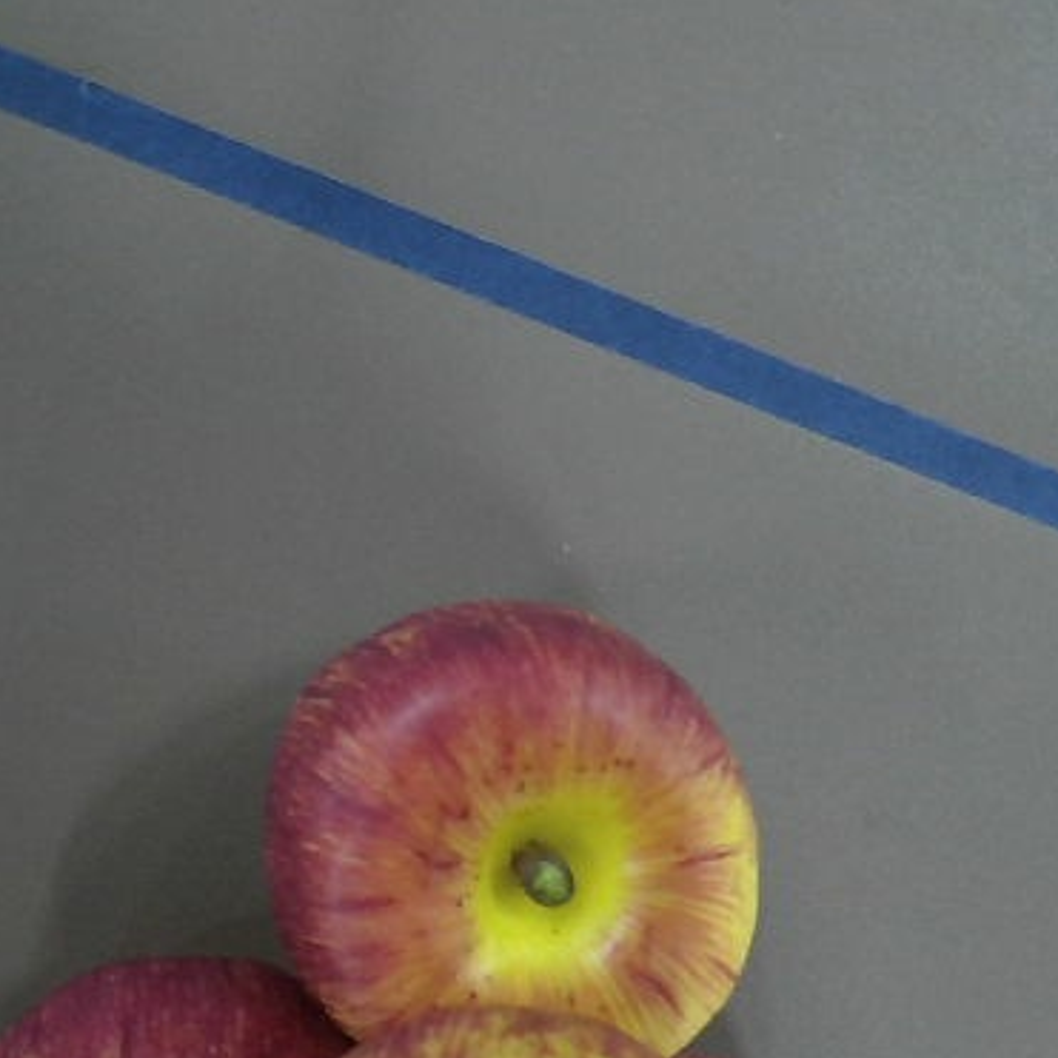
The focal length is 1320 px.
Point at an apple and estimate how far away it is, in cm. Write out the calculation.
Pixel: (511, 822)
Edges: (270, 810), (757, 837)
Size in the image = √((757 − 270)² + (837 − 810)²) = 488 px
True size ≈ 6.6 cm
Depth = focal length × true size ÷ size in the image = 1320 × 6.6 ÷ 488 = 17.9 cm
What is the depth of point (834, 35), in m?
0.23
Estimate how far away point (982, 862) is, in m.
0.24
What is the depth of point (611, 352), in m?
0.23
